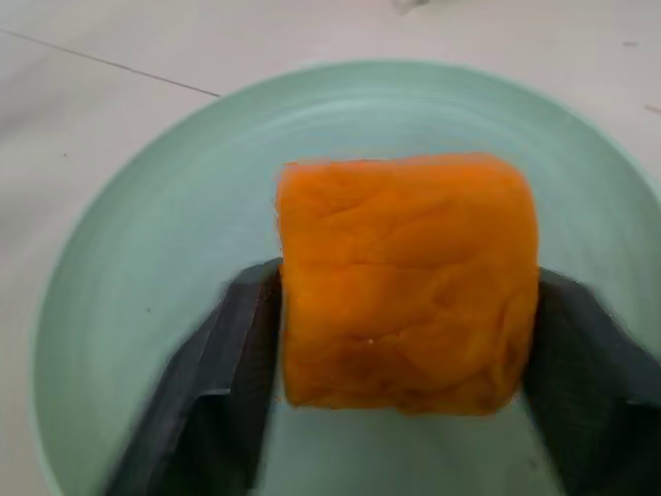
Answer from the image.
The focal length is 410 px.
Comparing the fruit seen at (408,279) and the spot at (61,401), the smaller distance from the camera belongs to the fruit seen at (408,279).
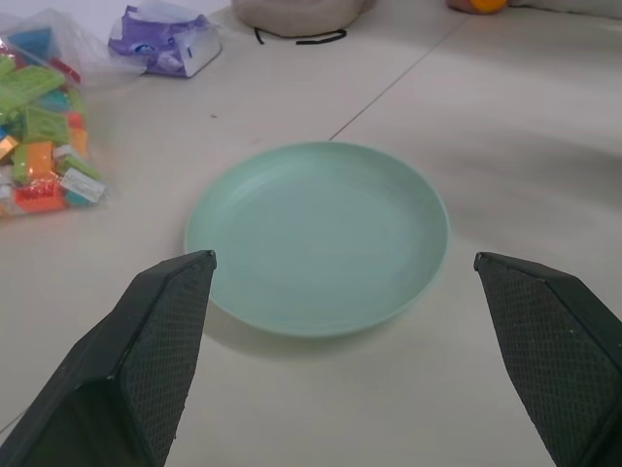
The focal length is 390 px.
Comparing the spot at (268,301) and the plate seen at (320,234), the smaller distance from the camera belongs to the spot at (268,301).
